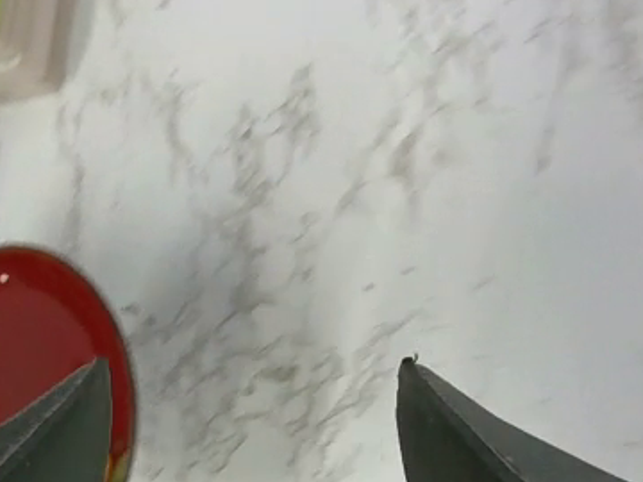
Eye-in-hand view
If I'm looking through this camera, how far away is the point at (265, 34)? 45.8 centimetres
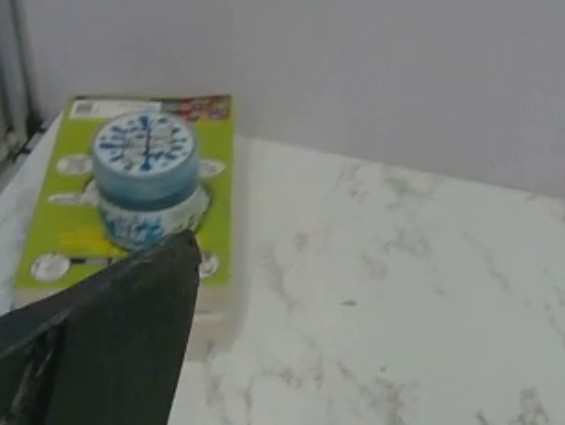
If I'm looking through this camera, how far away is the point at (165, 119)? 48.5 centimetres
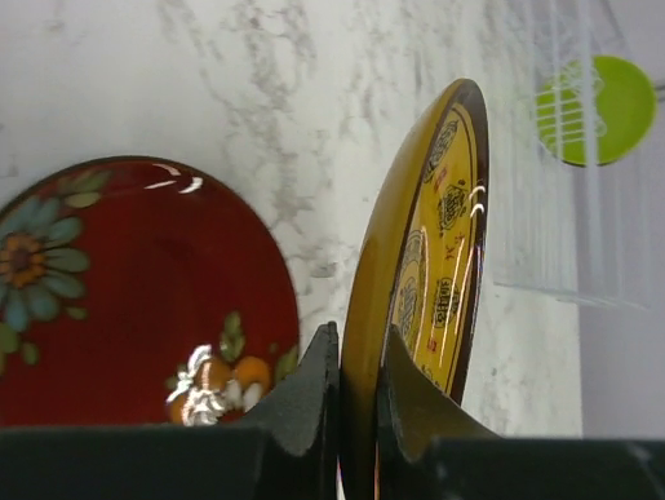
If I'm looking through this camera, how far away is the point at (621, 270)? 82.9 centimetres
